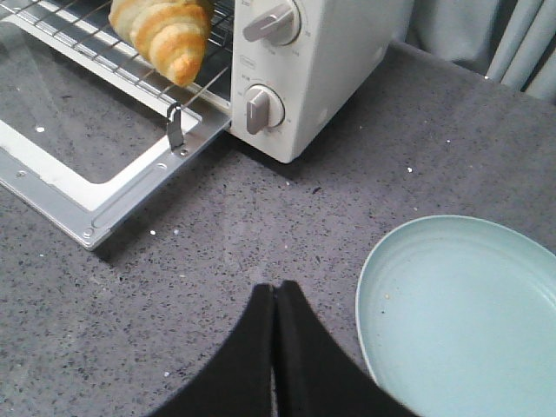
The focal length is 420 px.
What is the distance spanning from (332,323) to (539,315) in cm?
17.1

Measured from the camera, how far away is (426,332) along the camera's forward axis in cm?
32.6

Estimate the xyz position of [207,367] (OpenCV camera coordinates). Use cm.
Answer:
(-1.3, 3.0, 7.5)

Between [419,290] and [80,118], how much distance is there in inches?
13.74

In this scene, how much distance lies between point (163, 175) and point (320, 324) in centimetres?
27.9

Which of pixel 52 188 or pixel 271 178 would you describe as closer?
pixel 52 188

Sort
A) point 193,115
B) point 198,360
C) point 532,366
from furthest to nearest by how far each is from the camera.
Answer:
point 193,115 → point 532,366 → point 198,360

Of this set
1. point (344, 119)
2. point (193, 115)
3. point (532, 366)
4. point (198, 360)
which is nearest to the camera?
point (198, 360)

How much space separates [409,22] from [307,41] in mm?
370

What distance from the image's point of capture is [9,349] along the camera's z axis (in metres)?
0.281

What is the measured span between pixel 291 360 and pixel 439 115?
0.476 meters

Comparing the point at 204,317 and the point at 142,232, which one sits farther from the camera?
the point at 142,232

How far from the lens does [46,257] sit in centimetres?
32.4

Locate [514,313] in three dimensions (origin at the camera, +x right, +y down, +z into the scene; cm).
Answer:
(18.7, 9.1, 34.4)

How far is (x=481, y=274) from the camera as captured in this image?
0.362 metres

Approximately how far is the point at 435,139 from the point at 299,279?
24.0cm

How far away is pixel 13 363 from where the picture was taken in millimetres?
277

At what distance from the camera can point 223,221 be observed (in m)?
0.367

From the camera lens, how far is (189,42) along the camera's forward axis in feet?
1.081

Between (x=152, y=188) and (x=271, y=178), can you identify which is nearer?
(x=152, y=188)

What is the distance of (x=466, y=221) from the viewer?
1.196 ft

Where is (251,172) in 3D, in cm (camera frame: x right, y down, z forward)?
(-2.8, -2.6, 40.5)

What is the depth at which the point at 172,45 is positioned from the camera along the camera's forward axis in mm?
325
